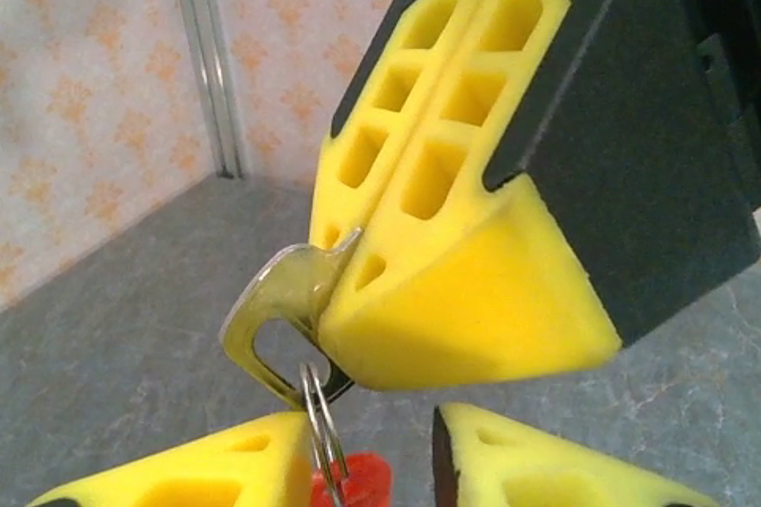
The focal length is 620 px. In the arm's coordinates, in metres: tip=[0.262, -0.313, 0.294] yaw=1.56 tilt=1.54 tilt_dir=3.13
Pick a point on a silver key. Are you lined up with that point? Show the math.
Silver key: pixel (272, 305)
Spot straight below the gripper: (371, 438)
Gap right in the image ≈ -0.012 m
Gap up in the image ≈ 0.003 m
Image right, in the arm's axes = (cos(yaw), sin(yaw)) = (cos(1.56), sin(1.56)) = (0.011, 1.000)
Image up, in the arm's axes = (-sin(yaw), cos(yaw)) = (-1.000, 0.011)
Move = gap right × image right + gap up × image up = -0.012 × (0.011, 1.000) + 0.003 × (-1.000, 0.011) = (-0.003, -0.012) m
Goal = tip + move = (0.262, -0.313) + (-0.003, -0.012) = (0.259, -0.325) m
Distance to move = √((-0.003)² + (-0.012)²) = 0.012 m
Lined up (within 0.02 m)? 0.012 < 0.02, so yes
